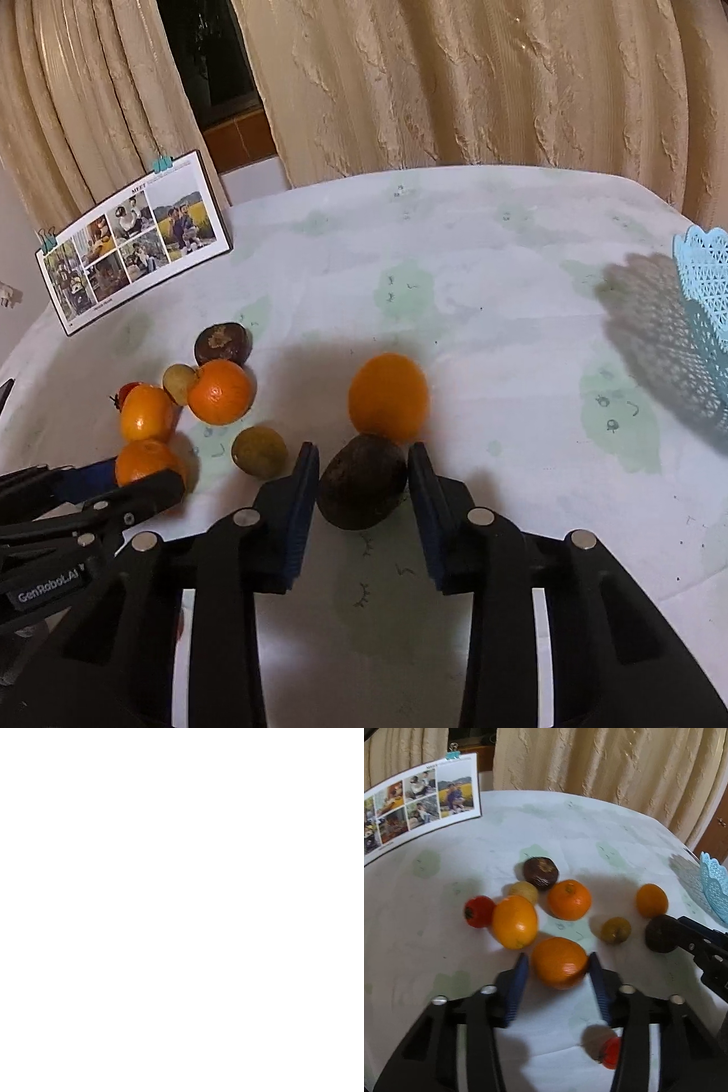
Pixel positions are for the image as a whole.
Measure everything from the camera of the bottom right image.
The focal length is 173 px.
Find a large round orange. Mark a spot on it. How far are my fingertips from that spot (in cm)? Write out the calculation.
Where the fingertips would meet: pixel (557, 958), depth ≈ 13.1 cm
Large round orange: pixel (559, 962), depth ≈ 10.3 cm
Ahead = object depth − fingertip depth = 10.3 − 13.1 = -2.8 cm
Right of the fingertips ≈ 0.1 cm
Down from the fingertips ≈ -0.4 cm
Total distance = √(ahead² + right² + down²) = √((-2.8)² + 0.1² + (-0.4)²) = 2.8 cm
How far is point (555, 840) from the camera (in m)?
0.250
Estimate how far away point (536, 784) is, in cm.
48.5
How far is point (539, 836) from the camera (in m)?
0.249
